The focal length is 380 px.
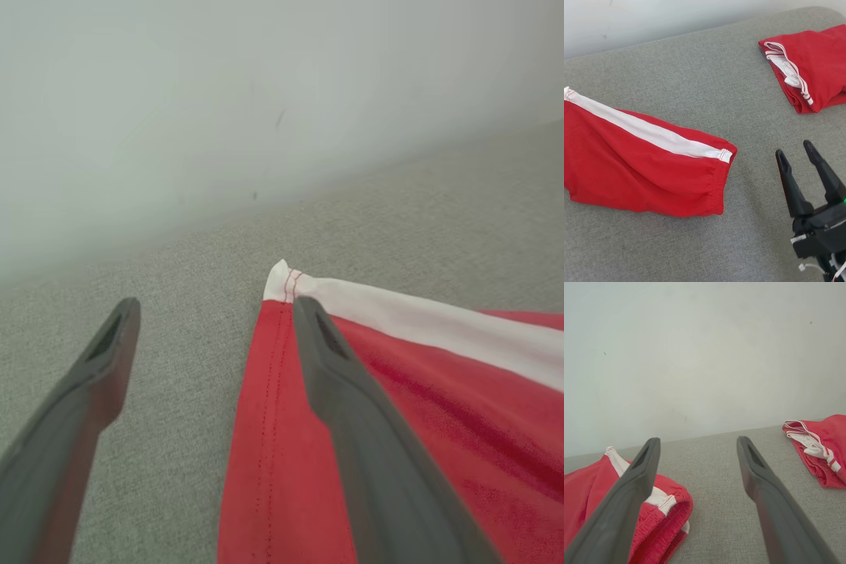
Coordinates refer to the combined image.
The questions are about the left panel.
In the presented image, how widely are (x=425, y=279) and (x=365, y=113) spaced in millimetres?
278

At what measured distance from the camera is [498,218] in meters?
0.344

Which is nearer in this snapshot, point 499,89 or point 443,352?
point 443,352

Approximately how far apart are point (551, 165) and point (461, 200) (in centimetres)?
13.4

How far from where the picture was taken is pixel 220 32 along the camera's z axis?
0.333 meters

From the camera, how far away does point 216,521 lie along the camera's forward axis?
0.161 meters

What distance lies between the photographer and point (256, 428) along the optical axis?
0.576 feet

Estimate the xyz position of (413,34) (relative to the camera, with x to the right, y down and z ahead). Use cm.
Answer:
(13.5, -26.1, 43.6)

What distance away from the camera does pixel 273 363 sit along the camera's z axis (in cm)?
20.7

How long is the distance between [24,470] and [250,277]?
217 millimetres

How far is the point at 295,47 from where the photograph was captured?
0.378 meters

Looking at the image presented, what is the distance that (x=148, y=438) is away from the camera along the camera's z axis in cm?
18.1

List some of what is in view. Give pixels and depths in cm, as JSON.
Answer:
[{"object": "garment", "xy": [494, 422], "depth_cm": 17.5}]

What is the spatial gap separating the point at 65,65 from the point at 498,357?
35.6cm

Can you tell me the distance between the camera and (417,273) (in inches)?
11.29

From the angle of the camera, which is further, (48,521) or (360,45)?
(360,45)

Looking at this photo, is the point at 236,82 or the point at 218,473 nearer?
the point at 218,473

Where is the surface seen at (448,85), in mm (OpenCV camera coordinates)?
(198, -239, 511)
